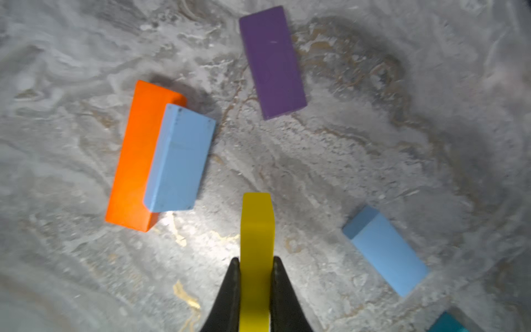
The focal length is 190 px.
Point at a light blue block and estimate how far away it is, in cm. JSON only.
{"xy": [180, 160], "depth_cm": 11.5}
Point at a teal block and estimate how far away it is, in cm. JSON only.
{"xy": [448, 323], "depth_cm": 15.3}
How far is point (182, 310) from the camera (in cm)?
14.2
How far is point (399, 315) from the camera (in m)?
0.16
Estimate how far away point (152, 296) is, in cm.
13.9
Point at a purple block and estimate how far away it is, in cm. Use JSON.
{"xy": [273, 63], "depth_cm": 11.9}
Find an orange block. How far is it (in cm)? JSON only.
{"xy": [135, 160], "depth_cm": 12.0}
